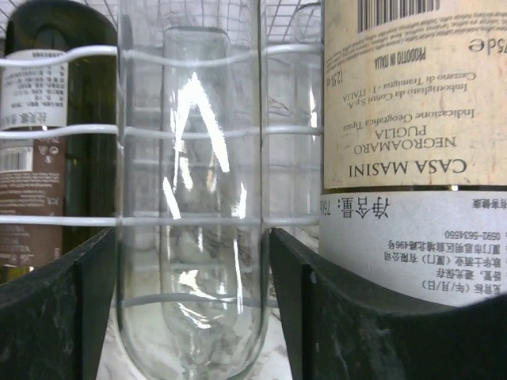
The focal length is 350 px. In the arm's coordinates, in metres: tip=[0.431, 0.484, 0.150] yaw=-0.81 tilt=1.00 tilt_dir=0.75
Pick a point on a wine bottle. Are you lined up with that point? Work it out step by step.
Wine bottle: at (191, 198)
Spot straight below the gripper: (196, 235)
Gap right in the picture ≈ -0.003 m
Gap up in the picture ≈ 0.018 m
Picture right, in the arm's axes = (cos(yaw), sin(yaw)) = (cos(-0.81), sin(-0.81)) = (0.689, -0.724)
Picture up, in the arm's axes = (-sin(yaw), cos(yaw)) = (0.724, 0.689)
Move = gap right * picture right + gap up * picture up = -0.003 * (0.689, -0.724) + 0.018 * (0.724, 0.689) = (0.011, 0.015) m
Target = tip + move = (0.431, 0.484) + (0.011, 0.015) = (0.442, 0.499) m
Distance to move = sqrt(0.011^2 + 0.015^2) = 0.019 m
Lined up (within 0.02 m)? 0.019 < 0.02, so yes
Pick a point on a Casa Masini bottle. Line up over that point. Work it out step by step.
Casa Masini bottle: at (425, 119)
Spot straight below the gripper: (196, 235)
Gap right in the picture ≈ 0.069 m
Gap up in the picture ≈ 0.034 m
Picture right, in the arm's axes = (cos(yaw), sin(yaw)) = (cos(-0.81), sin(-0.81)) = (0.689, -0.724)
Picture up, in the arm's axes = (-sin(yaw), cos(yaw)) = (0.724, 0.689)
Move = gap right * picture right + gap up * picture up = 0.069 * (0.689, -0.724) + 0.034 * (0.724, 0.689) = (0.072, -0.027) m
Target = tip + move = (0.431, 0.484) + (0.072, -0.027) = (0.503, 0.457) m
Distance to move = sqrt(0.072^2 + (-0.027)^2) = 0.077 m
Lined up before the move (within 0.02 m)? 0.077 >= 0.02, so no
